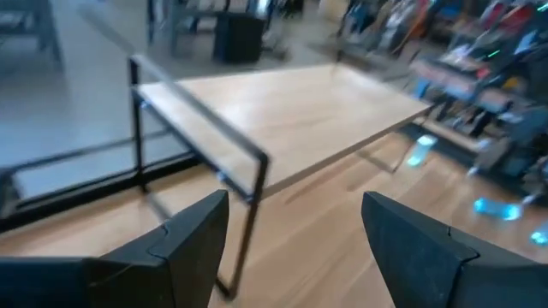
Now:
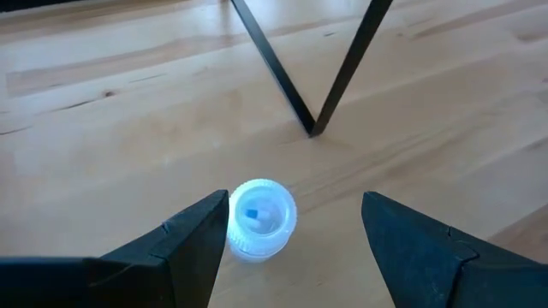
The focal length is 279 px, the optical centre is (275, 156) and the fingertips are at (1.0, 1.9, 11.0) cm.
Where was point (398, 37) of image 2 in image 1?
[277, 204]
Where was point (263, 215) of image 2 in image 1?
out of view
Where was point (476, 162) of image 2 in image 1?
[344, 287]
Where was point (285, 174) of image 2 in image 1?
out of view
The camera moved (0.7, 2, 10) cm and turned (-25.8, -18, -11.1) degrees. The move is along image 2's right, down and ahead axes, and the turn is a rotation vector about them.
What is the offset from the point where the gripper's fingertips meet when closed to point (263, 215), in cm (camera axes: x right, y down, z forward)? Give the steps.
Match in image 1: out of view, so can't triangulate
Depth by eye ≈ 14.4 cm
Right of the camera = (x − centre x) × depth / focal length = (263 − 275) × 14.4 / 279 = -0.6 cm
Down from the camera = (y − centre y) × depth / focal length = (215 − 156) × 14.4 / 279 = 3.0 cm
Offset = (right, down, depth) − fingertips = (-0.6, 3.0, 14.4) − (1.0, 1.9, 11.0) = (-1.6, 1.1, 3.4) cm
Is that point where the fingertips would close? no
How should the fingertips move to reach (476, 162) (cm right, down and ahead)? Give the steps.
Match in image 1: (344, 287)
Lens distortion: small
With the camera's turn undone = (344, 287) rotated by (25.8, 18, 11.1) degrees = (418, 179)
Shift in x = 418 − 476 = -58 px
Pixels from centre = 418 − 275 = 143 px
Depth = (focal length × move right − pixels from centre × move ahead) / shift = (279 × 0.7 − 143 × 10) / (-58) = (195.3 − 1430) / (-58) = -1234.7 / (-58) = 21.3 cm
Right of the camera ≈ 15.5 cm
Down from the camera ≈ 0.4 cm
Offset = (right, down, depth) − fingertips = (15.5, 0.4, 21.3) − (1.0, 1.9, 11.0) = (14.5, -1.5, 10.3) cm
Is that point where the fingertips would close? no
